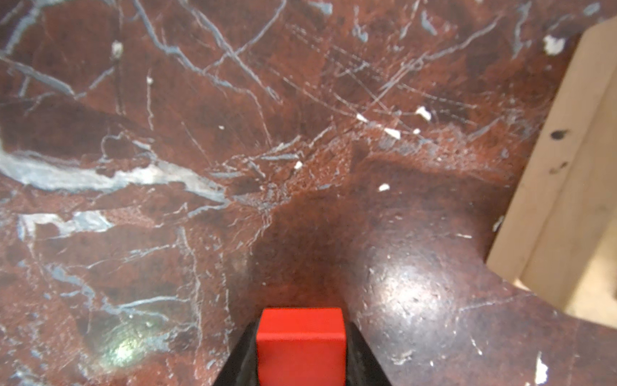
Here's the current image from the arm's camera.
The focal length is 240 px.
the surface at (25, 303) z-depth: 3.8 in
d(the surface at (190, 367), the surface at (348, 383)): 2.7 in
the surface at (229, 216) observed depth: 3.5 in
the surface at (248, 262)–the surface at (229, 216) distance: 0.7 in
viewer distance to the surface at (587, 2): 3.0 in
